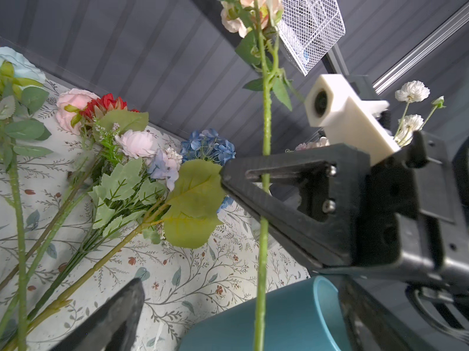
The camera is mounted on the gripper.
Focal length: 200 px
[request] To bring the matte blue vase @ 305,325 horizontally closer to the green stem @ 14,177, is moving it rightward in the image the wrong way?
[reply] yes
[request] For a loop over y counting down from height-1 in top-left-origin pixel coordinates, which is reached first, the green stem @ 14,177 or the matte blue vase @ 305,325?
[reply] the matte blue vase
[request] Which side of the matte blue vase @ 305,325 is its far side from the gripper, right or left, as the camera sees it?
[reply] right
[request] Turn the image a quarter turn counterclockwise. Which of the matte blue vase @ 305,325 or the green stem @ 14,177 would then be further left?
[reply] the green stem
